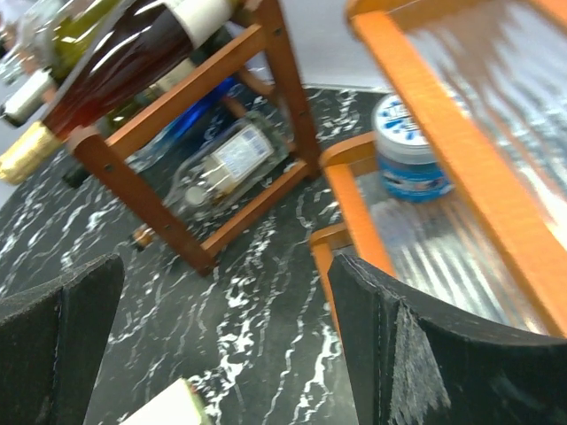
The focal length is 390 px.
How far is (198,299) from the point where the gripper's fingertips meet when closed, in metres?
0.381

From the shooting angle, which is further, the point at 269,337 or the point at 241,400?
the point at 269,337

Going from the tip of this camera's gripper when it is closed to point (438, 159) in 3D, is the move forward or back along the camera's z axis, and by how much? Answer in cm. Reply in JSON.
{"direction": "forward", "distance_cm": 3.6}

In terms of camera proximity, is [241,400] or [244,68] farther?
[244,68]

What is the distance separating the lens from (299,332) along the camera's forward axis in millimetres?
449

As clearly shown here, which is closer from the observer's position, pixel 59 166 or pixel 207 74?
pixel 207 74

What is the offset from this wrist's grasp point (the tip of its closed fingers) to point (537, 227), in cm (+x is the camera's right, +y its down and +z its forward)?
(11.6, -1.3, 0.4)

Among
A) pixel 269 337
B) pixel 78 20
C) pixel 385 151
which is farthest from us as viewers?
pixel 269 337

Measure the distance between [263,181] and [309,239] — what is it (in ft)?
0.493

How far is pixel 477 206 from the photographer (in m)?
0.161

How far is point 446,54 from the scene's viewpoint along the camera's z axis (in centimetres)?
21.7

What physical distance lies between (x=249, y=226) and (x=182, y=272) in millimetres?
114

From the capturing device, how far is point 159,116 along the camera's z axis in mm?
340

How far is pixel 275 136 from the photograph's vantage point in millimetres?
539

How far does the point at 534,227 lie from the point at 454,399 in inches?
4.28

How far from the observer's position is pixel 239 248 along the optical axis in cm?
53.0

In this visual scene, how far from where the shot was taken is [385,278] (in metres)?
0.117

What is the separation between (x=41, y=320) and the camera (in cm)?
8.3

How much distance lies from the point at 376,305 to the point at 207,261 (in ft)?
1.383

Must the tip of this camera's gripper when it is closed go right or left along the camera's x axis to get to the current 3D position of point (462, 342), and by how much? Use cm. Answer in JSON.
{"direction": "right", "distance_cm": 5.2}

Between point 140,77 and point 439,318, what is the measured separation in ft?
1.148

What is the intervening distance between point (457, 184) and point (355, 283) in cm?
8.1

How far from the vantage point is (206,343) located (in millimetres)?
468

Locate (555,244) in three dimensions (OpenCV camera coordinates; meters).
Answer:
(0.097, 0.012, 0.147)

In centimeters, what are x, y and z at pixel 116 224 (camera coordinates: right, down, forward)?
(-27.8, 2.0, 61.4)

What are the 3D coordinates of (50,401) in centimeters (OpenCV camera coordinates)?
(-5.7, 4.6, 8.7)

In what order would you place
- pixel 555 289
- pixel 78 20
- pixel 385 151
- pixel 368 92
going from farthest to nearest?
pixel 368 92, pixel 78 20, pixel 385 151, pixel 555 289
